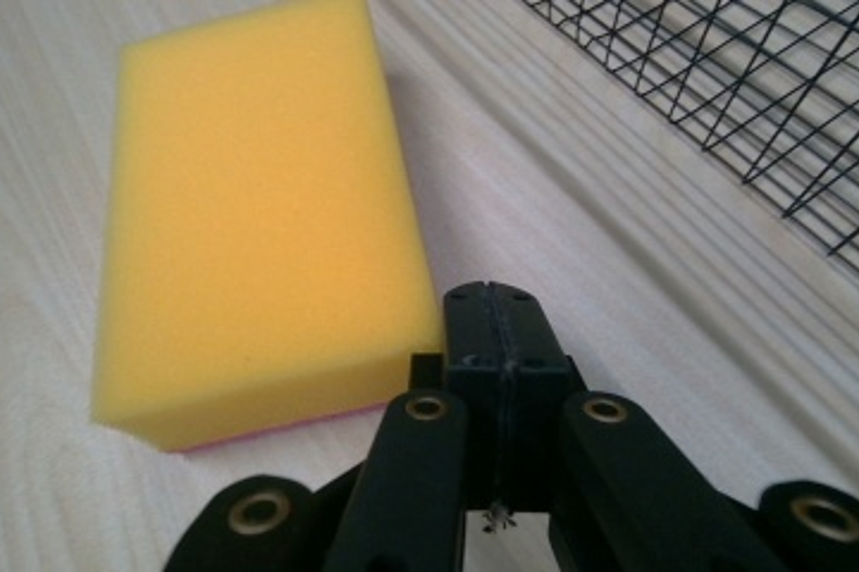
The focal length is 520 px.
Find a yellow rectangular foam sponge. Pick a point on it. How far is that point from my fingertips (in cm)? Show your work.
Where the fingertips would meet: pixel (474, 325), depth: about 11.2 cm
Yellow rectangular foam sponge: pixel (268, 318), depth: about 10.3 cm
Ahead = object depth - fingertip depth = 10.3 - 11.2 = -0.9 cm
Right of the fingertips: about -4.2 cm
Down from the fingertips: about -0.2 cm
Distance = sqrt(ahead^2 + right^2 + down^2) = sqrt((-0.9)^2 + (-4.2)^2 + (-0.2)^2) = 4.3 cm
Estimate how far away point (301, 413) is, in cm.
11.5
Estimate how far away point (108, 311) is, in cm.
10.8
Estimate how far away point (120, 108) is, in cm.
13.2
